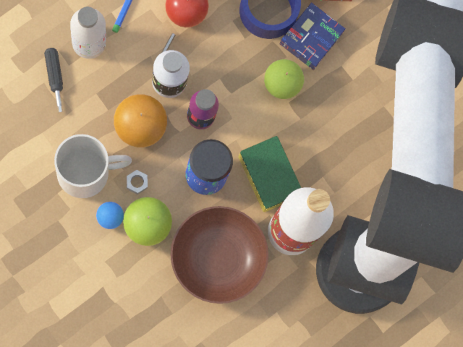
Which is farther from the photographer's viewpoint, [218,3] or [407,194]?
[218,3]

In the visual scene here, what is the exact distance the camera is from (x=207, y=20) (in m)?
2.283

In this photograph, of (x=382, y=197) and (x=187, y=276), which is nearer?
(x=382, y=197)

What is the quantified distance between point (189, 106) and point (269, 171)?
162mm

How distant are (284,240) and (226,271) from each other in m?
0.134

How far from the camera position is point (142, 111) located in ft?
7.109

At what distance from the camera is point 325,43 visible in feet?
7.434

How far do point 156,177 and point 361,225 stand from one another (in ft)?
1.173

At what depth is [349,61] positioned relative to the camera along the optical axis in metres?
2.291

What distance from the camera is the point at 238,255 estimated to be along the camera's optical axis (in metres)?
2.211

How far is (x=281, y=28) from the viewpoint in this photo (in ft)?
7.352

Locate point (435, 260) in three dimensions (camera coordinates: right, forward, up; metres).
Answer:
(0.257, 1.767, -0.110)

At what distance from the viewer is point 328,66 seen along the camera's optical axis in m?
2.286

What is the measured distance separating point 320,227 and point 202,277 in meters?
0.261

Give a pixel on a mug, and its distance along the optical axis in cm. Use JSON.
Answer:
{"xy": [85, 165], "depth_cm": 221.7}

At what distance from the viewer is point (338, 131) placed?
2.267 m

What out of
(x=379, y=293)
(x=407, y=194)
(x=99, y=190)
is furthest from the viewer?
(x=99, y=190)

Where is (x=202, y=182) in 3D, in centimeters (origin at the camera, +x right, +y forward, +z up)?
(-4.4, 213.1, -1.4)
